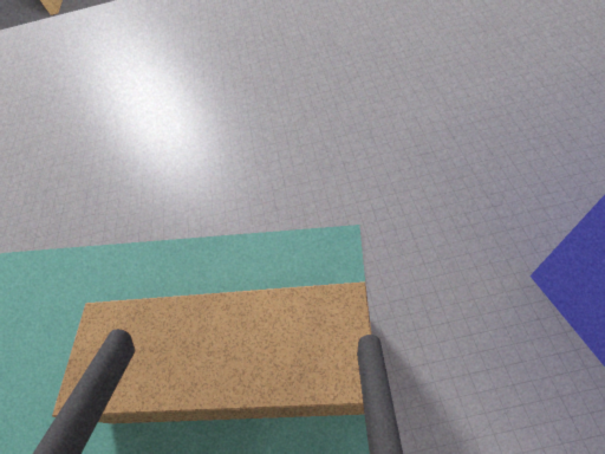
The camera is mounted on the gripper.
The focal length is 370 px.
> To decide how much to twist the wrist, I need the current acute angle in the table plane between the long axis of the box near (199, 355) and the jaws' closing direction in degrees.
3
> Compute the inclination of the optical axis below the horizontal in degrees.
58
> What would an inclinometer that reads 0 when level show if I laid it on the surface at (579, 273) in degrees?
90
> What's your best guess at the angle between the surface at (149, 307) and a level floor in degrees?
0
